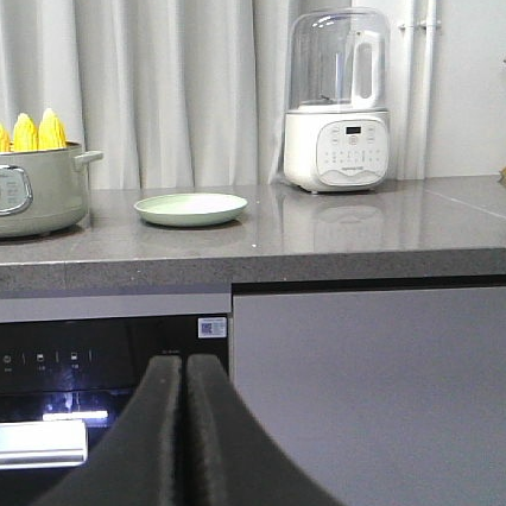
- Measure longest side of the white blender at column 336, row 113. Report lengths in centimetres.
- 36.9 cm.
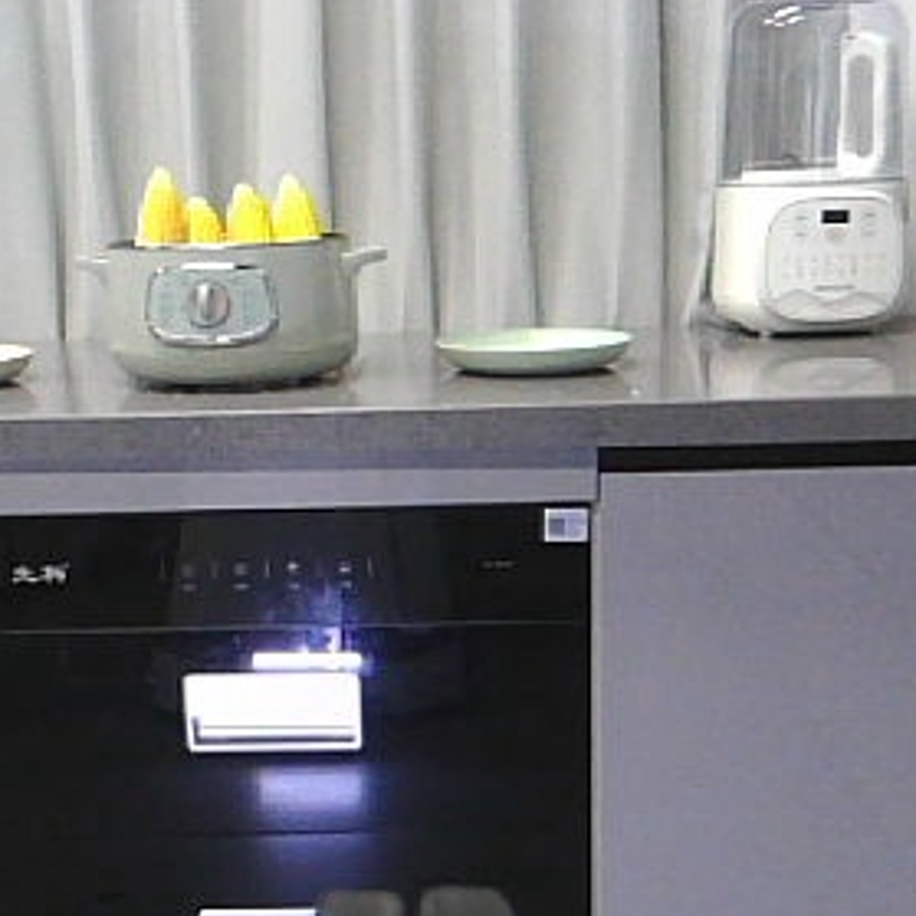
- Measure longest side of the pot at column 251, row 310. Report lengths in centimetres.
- 23.9 cm.
